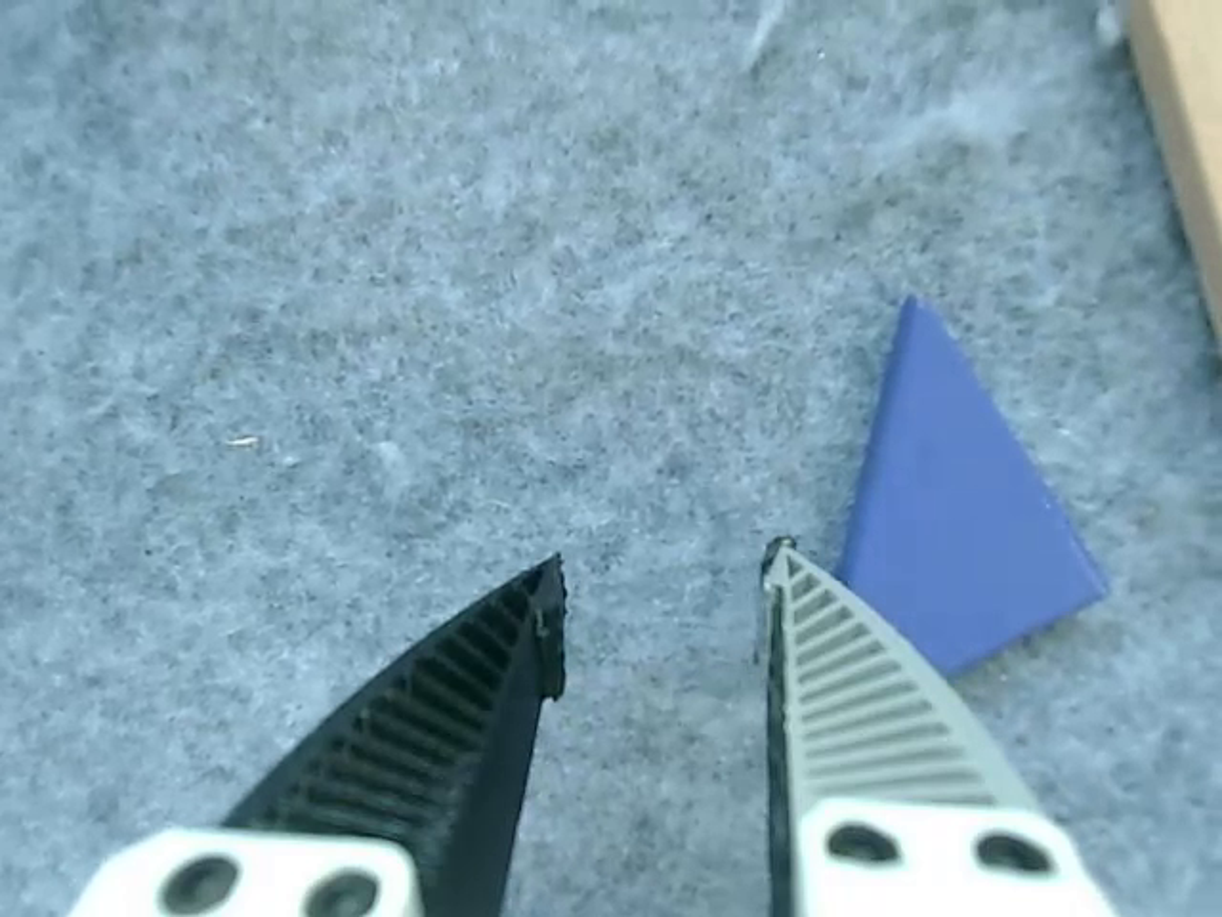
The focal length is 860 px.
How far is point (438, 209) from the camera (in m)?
0.128
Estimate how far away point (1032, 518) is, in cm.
11.4
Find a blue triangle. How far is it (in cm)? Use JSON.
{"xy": [965, 553], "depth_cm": 11.6}
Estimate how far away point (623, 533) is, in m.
0.133
